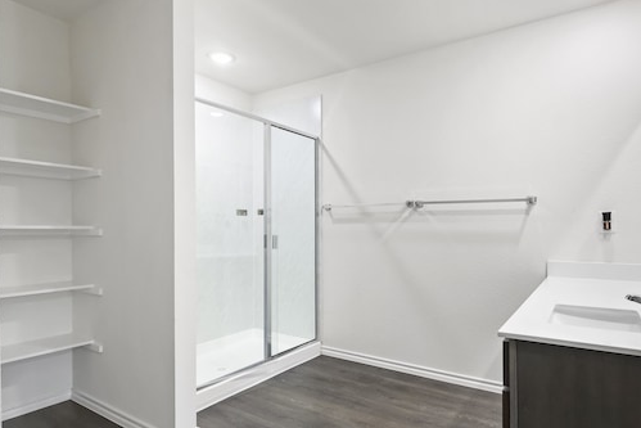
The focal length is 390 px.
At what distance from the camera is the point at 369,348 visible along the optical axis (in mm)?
3131

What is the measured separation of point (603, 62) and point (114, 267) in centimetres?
309

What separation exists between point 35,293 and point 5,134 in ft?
3.12

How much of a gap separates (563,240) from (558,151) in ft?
1.84

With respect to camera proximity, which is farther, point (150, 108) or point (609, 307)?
point (150, 108)

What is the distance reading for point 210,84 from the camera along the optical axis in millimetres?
3624

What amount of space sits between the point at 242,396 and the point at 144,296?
0.98 m

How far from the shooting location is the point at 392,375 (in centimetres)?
288

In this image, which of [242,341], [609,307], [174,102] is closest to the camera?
[609,307]

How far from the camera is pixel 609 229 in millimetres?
2189

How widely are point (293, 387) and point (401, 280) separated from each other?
110 centimetres

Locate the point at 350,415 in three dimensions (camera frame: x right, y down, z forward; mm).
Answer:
(177, 1190, 2271)

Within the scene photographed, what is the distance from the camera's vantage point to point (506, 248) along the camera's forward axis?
254 cm

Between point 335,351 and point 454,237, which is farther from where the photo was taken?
point 335,351

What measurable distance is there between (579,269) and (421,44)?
1.85 metres

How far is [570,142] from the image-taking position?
7.72ft

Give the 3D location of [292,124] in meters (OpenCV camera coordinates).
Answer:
(-0.25, -0.82, 3.70)

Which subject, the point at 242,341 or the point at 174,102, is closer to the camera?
the point at 174,102

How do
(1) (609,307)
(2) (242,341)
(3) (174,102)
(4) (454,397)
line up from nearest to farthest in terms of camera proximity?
(1) (609,307)
(3) (174,102)
(4) (454,397)
(2) (242,341)

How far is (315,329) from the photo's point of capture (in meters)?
3.43

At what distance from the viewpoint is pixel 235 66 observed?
11.0 feet

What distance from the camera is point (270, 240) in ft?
10.2

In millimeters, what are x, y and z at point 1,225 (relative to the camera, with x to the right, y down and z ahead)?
(-1776, 70, 2323)
